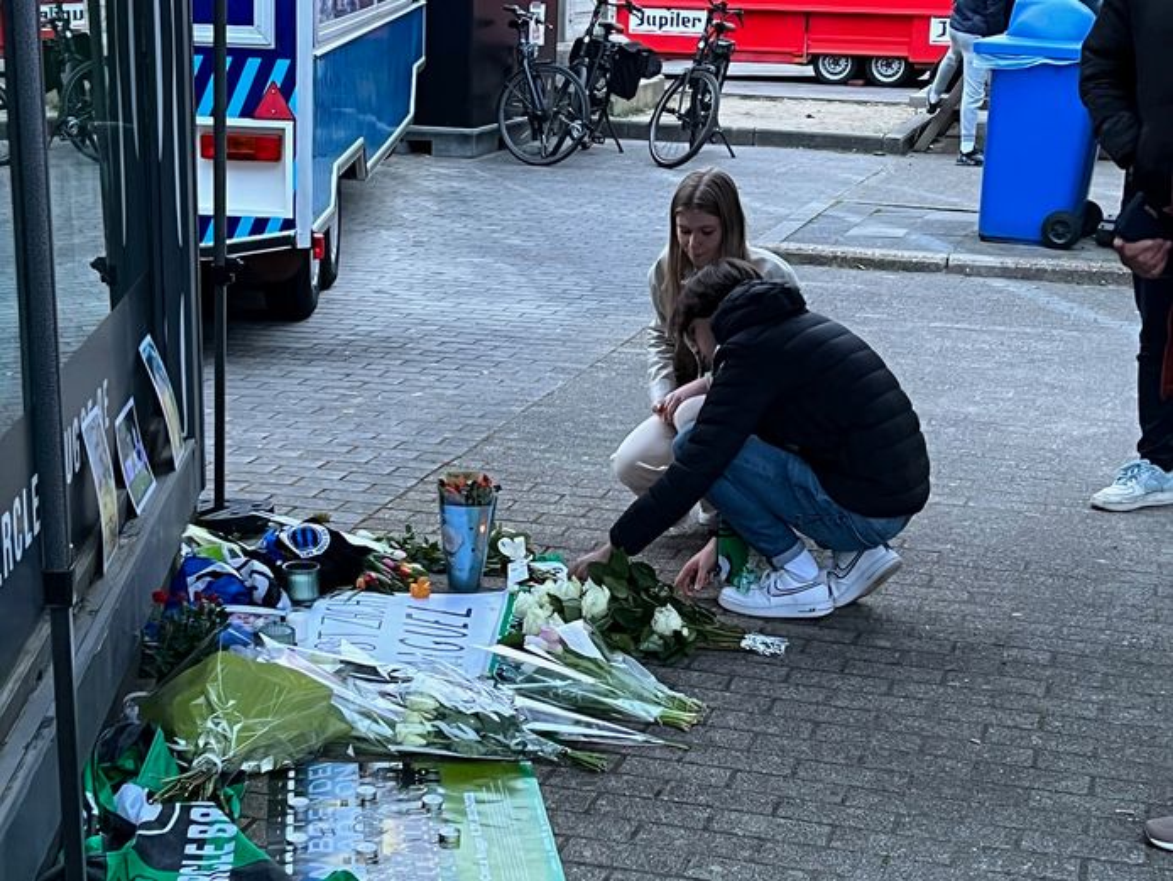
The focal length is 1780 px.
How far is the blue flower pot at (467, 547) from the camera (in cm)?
480.1
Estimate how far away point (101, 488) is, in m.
3.582
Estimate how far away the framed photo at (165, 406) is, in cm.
437.1
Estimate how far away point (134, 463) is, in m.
4.008
